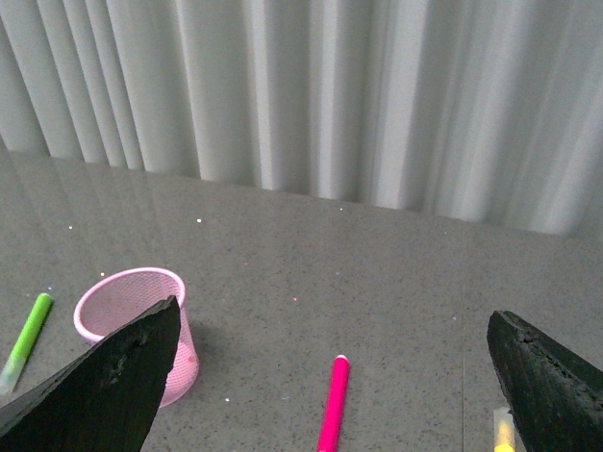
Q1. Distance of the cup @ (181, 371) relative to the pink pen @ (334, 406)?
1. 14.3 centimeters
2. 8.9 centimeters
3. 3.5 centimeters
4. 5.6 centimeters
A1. 1

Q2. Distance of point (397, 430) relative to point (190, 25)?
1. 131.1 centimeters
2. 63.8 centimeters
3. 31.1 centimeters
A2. 2

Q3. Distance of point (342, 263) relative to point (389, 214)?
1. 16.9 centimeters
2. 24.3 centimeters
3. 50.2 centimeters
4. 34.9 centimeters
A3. 1

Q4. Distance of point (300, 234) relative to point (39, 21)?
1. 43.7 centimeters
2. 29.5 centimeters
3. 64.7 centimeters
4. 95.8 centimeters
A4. 3

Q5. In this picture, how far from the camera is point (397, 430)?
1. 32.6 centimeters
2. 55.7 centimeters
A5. 1

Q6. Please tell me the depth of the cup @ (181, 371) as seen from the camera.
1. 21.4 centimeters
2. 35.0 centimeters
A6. 2

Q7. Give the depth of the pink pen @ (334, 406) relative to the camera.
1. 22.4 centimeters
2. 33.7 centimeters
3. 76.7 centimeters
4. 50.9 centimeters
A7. 2

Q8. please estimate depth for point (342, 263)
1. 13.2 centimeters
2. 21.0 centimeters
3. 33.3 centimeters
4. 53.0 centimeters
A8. 4

